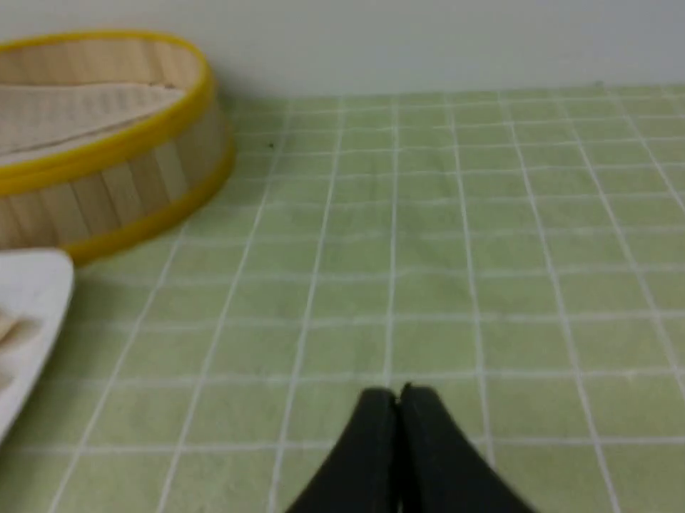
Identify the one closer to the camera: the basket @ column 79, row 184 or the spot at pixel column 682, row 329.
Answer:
spot at pixel column 682, row 329
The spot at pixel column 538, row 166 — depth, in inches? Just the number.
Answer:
19
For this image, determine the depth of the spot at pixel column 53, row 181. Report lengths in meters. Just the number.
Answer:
0.39
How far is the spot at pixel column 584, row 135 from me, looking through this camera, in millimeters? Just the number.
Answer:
509
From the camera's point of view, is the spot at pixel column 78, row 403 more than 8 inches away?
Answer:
Yes.
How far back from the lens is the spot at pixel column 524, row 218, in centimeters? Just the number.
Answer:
42
